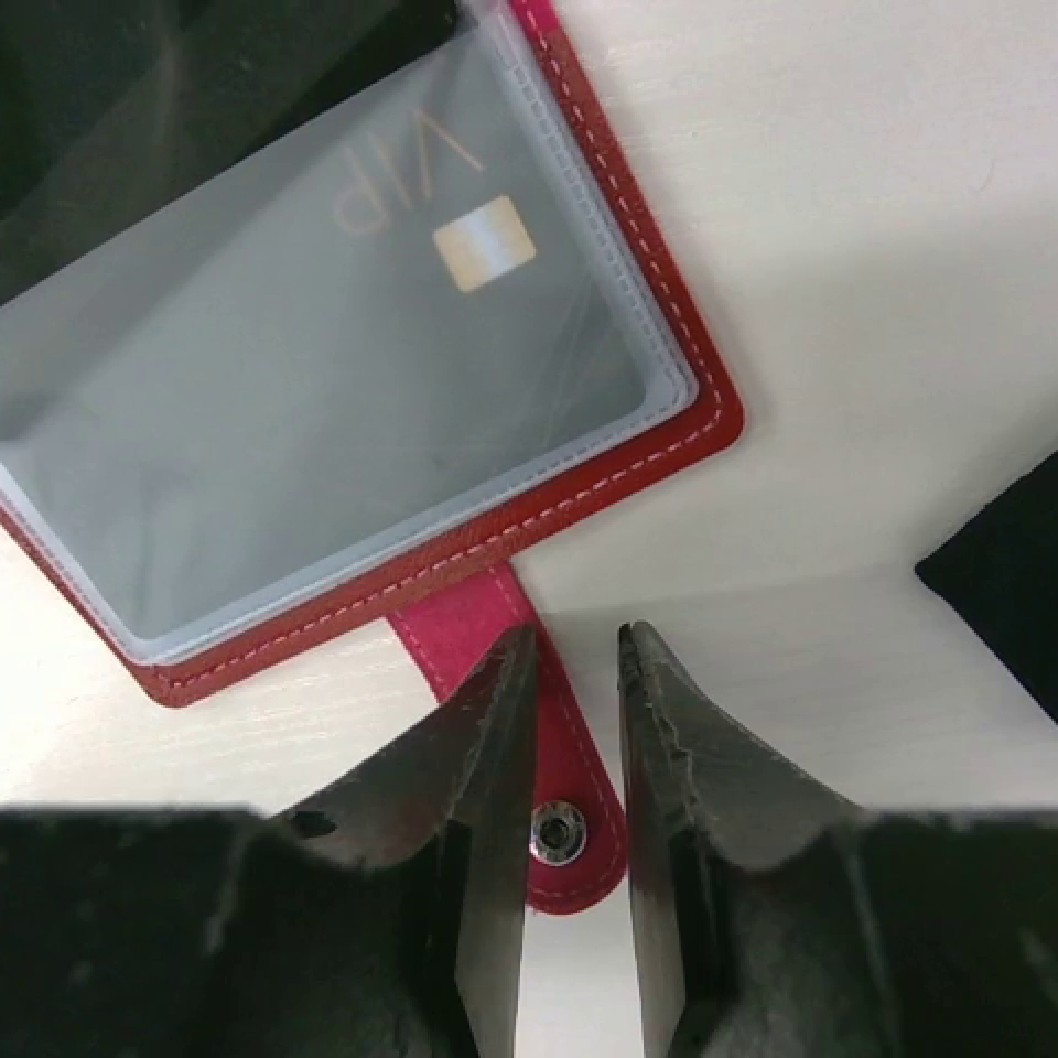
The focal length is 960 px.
Input: If you ran np.flipud on the photo, which side would the grey VIP credit card at (360, 342) appear on, left or right?
A: left
B: right
Output: A: left
Input: In a left-to-right mirrored copy of this picture, which half holds the grey VIP credit card at (360, 342): right or left?
A: right
B: left
Output: A: right
